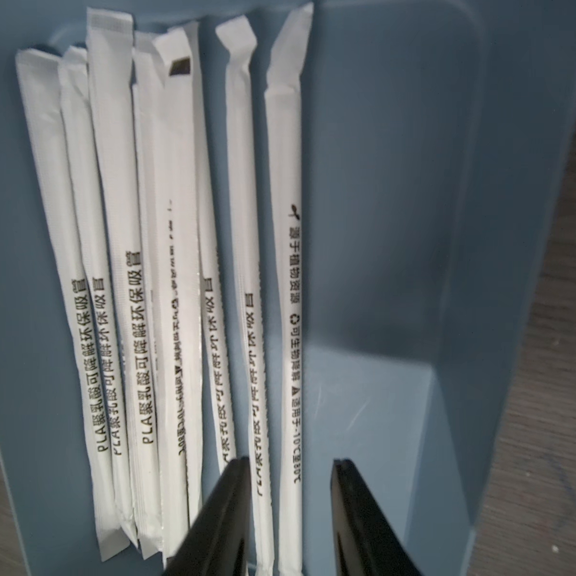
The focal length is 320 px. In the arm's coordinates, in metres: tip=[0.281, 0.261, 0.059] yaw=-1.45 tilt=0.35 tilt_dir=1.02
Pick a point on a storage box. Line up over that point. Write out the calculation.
Storage box: at (443, 89)
Where the gripper would land: (329, 396)
Error right in the picture ≈ 0.032 m
Error up in the picture ≈ 0.103 m
Picture right, in the arm's axes = (cos(yaw), sin(yaw)) = (cos(-1.45), sin(-1.45)) = (0.121, -0.993)
Picture up, in the arm's axes = (-sin(yaw), cos(yaw)) = (0.993, 0.121)
Move = error right × picture right + error up × picture up = 0.032 × (0.121, -0.993) + 0.103 × (0.993, 0.121) = (0.106, -0.019) m
Target = tip + move = (0.281, 0.261) + (0.106, -0.019) = (0.387, 0.242) m
Distance to move = √(0.106² + (-0.019)²) = 0.108 m
Lined up to begin with (within 0.02 m)? 0.108 ≥ 0.02, so no
